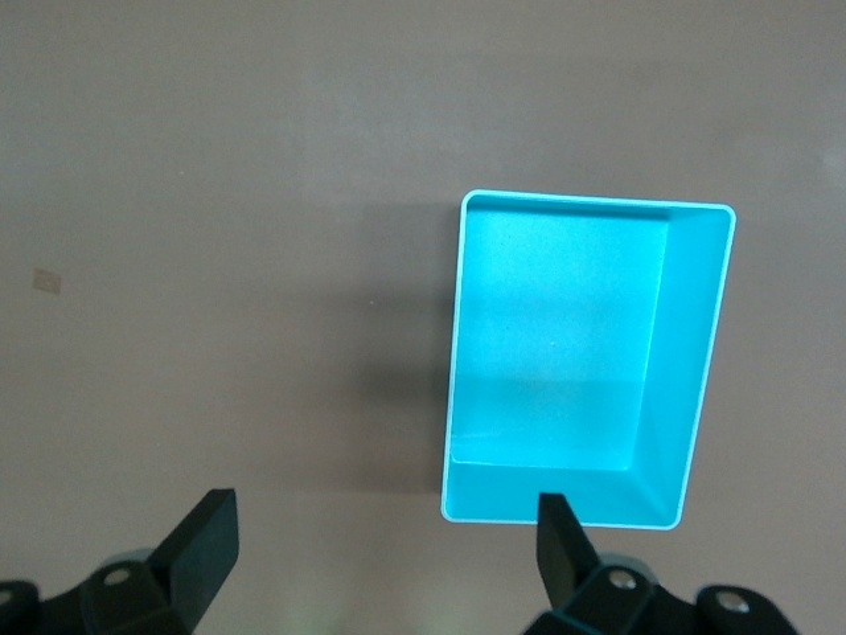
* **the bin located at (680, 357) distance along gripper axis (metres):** 0.345
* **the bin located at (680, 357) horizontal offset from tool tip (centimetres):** right: 26.9
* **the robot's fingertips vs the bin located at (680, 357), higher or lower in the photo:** lower
